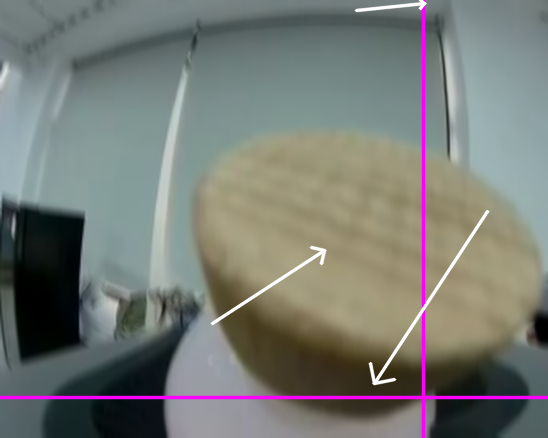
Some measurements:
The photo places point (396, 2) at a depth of one hundred six centimetres.
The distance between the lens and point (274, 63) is one hundred thirty-eight centimetres.
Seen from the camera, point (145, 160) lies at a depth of one hundred sixty-three centimetres.
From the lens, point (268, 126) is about one hundred thirty-seven centimetres away.
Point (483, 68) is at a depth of eighty-four centimetres.
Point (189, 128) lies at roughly one hundred fifty-three centimetres from the camera.
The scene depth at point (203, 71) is one hundred fifty-three centimetres.
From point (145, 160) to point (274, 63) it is one hundred twelve centimetres.
